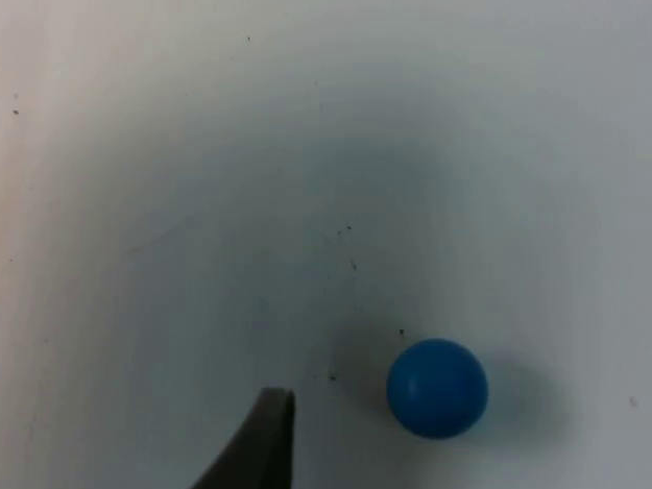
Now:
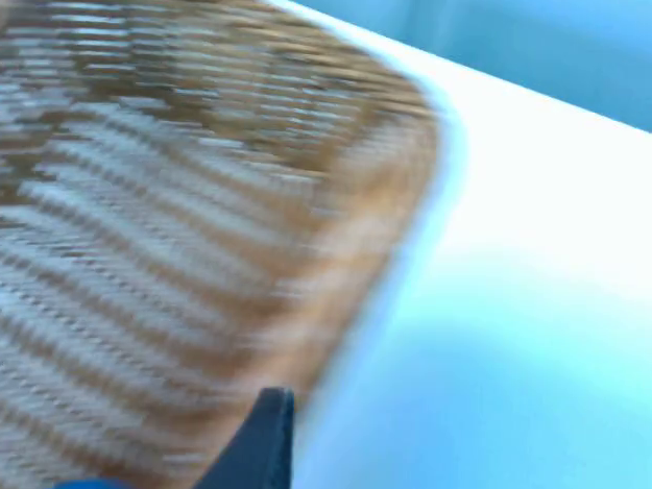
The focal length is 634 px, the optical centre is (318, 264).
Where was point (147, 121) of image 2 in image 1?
out of view
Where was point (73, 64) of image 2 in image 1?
out of view
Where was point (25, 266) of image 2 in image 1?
out of view
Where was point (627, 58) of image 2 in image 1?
out of view
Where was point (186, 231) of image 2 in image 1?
out of view
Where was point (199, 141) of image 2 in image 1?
out of view
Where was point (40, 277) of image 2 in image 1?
out of view
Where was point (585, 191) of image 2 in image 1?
out of view
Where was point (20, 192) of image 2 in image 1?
out of view
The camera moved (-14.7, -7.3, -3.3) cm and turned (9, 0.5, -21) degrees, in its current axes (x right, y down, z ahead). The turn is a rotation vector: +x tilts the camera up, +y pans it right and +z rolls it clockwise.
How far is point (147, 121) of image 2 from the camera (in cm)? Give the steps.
Same point in image 1: out of view, so can't triangulate
Depth: about 43.0 cm
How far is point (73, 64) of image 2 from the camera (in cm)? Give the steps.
Same point in image 1: out of view, so can't triangulate
Depth: about 43.5 cm
